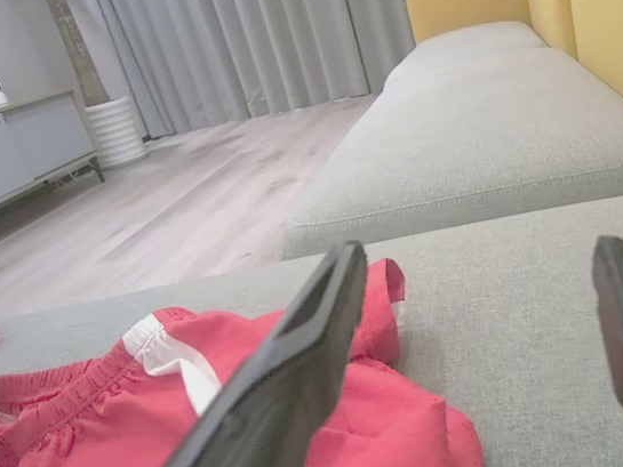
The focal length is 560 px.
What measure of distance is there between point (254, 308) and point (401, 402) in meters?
0.23

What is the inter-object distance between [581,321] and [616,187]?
0.40 metres

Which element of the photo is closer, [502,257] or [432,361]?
[432,361]

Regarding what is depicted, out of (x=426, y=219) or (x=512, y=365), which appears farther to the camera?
(x=426, y=219)

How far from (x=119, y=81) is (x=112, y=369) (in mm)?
4213

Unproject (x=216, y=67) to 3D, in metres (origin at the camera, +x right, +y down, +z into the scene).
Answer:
(-0.631, -1.149, 4.182)

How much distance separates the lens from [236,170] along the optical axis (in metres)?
2.79

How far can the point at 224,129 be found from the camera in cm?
404.1

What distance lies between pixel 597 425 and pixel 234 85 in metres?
4.17

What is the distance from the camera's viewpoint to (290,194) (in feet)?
7.10

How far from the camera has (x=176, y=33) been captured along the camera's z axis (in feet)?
13.59

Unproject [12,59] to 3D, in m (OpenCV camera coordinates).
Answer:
(-1.537, -0.924, 3.440)

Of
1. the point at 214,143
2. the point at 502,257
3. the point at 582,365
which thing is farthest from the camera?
the point at 214,143

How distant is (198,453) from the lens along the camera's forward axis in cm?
7.5

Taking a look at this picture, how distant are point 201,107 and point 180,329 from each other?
13.707 ft

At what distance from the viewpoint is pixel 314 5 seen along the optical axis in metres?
3.83

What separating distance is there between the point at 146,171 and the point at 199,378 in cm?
314.9

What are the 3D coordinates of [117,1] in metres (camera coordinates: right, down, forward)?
(-1.253, -1.546, 4.148)

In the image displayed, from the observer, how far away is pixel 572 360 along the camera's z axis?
0.914 feet

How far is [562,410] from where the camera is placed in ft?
0.83

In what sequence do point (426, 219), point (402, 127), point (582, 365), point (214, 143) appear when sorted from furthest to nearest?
1. point (214, 143)
2. point (402, 127)
3. point (426, 219)
4. point (582, 365)

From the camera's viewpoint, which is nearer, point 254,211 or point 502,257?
point 502,257

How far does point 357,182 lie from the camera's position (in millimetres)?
799
